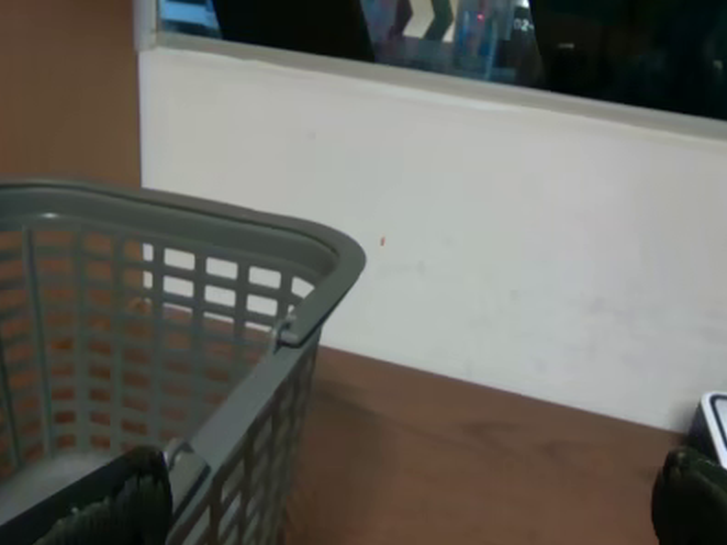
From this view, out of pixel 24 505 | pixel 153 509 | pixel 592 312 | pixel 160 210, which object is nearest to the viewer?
pixel 153 509

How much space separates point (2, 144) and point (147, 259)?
0.833 feet

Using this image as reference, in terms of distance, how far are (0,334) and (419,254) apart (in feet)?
1.50

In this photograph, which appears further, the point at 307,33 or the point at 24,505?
the point at 307,33

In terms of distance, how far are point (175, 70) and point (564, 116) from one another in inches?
19.34

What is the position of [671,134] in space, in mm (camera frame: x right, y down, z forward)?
(339, -152, 629)

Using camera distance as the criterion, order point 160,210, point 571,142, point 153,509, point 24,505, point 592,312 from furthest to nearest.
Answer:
point 592,312 > point 571,142 > point 24,505 > point 160,210 > point 153,509

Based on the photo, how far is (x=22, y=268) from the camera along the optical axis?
47.6cm

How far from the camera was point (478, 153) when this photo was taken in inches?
27.48

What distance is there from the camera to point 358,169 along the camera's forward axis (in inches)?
29.48

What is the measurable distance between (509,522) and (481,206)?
355mm

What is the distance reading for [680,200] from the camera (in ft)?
2.11

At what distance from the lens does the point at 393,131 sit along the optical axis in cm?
72.0

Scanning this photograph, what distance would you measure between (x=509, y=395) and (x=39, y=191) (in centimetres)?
57.1

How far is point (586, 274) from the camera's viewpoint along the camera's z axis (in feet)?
2.30

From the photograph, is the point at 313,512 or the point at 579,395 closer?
the point at 313,512

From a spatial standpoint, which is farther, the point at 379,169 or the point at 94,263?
the point at 379,169

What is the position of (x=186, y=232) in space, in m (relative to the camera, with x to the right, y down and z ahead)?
(-0.132, -0.030, 0.461)

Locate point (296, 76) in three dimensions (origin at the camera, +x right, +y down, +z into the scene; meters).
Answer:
(-0.081, -0.241, 0.736)

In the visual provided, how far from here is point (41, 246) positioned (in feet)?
1.57

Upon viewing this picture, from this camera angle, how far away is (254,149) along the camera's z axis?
0.78m

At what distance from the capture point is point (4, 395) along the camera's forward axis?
487 mm

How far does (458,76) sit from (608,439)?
1.556 ft
